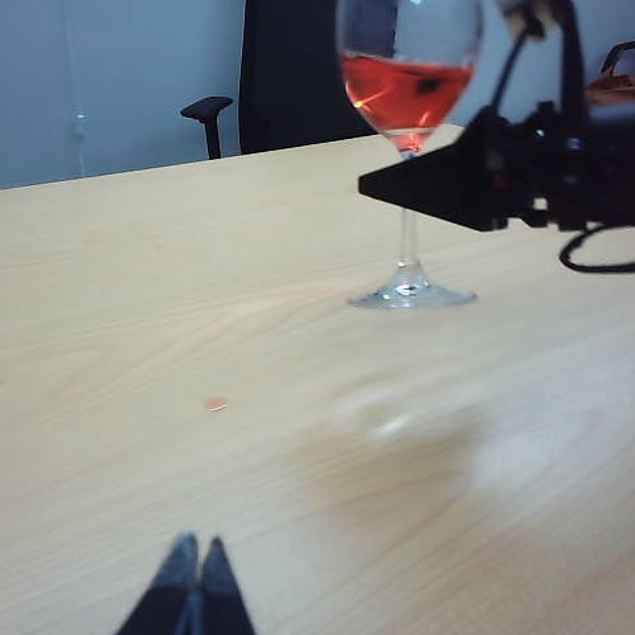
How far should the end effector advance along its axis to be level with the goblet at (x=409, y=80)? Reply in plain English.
261mm ahead.
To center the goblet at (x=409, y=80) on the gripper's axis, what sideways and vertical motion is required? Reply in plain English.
Jog 82mm right and 37mm up.
